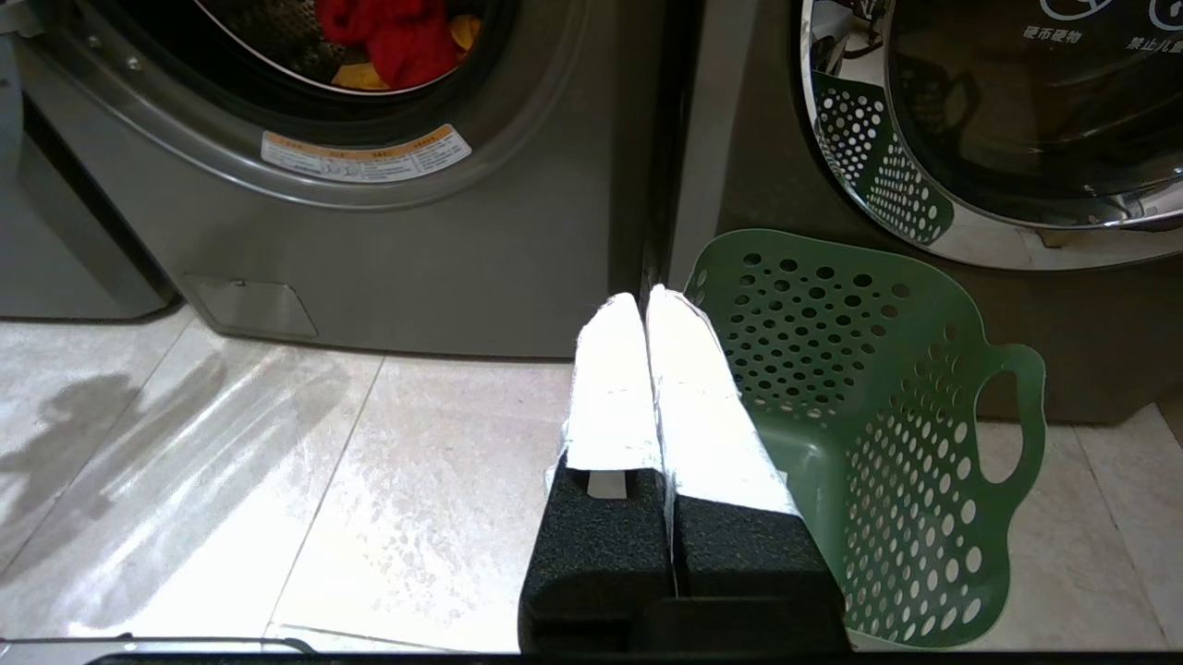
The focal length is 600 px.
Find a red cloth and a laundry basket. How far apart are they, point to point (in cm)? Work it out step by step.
Red cloth: at (388, 35), depth ≈ 73.2 cm
Laundry basket: at (864, 361), depth ≈ 69.6 cm
Gap across the image ≈ 69.4 cm
Depth gap = 73.2 - 69.6 = 3.6 cm
Distance = √(gap across the image² + depth gap²) = √(69.4² + 3.6²) = 69.5 cm
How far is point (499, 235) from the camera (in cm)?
70.0
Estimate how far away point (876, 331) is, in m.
0.665
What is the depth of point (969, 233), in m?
0.576
